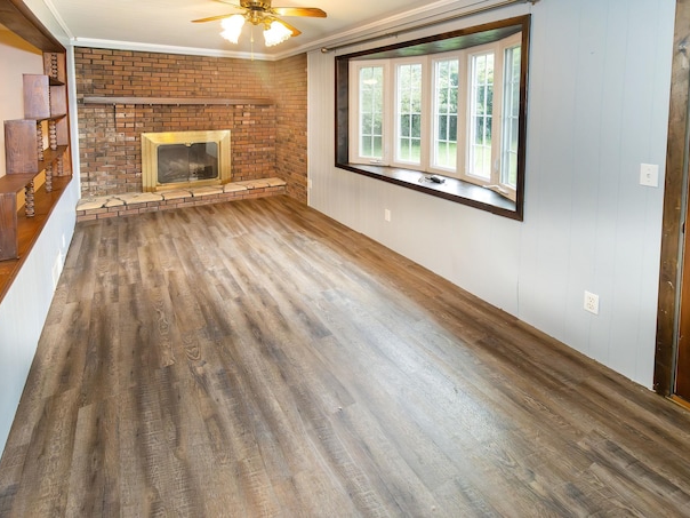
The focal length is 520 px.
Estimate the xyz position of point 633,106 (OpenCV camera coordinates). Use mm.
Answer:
(1447, -762, 2585)

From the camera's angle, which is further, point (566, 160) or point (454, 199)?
point (454, 199)

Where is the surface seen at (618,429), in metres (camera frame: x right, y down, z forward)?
(1.23, 0.77, 2.32)

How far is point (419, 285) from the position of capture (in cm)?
421

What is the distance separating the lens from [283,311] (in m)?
3.68

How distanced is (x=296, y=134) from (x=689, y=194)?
5576mm

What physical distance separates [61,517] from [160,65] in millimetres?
6297

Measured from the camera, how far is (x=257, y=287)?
13.6 feet

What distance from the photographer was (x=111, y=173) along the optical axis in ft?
22.4

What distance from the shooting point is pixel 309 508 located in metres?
1.87

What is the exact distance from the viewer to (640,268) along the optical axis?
8.70ft

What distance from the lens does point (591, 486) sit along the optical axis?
1.97m

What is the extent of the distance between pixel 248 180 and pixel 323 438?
6064mm

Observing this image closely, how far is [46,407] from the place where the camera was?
2.49 meters

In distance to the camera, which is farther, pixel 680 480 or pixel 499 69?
pixel 499 69

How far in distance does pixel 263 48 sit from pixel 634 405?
605cm

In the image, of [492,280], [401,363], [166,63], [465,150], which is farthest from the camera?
[166,63]

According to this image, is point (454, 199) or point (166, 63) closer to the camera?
point (454, 199)

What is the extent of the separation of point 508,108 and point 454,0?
0.92 m

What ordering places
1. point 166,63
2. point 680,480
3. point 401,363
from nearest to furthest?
point 680,480, point 401,363, point 166,63

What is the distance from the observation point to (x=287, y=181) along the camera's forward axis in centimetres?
773

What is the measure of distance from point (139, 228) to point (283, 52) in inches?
120

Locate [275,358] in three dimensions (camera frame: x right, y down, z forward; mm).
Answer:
(-399, 575, 3009)
